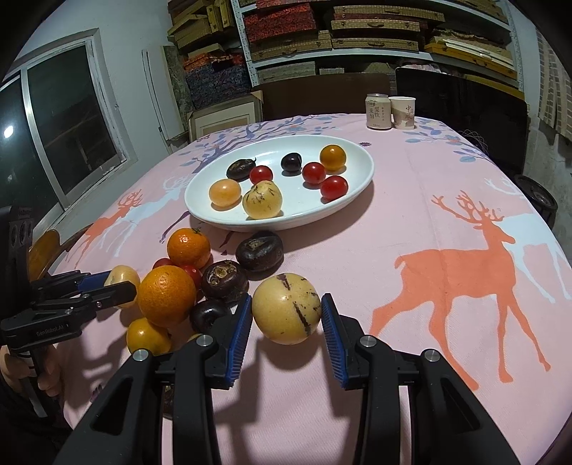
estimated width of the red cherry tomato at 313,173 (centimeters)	3
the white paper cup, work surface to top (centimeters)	8
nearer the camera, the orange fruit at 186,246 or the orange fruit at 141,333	orange fruit at 141,333
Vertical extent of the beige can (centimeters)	8
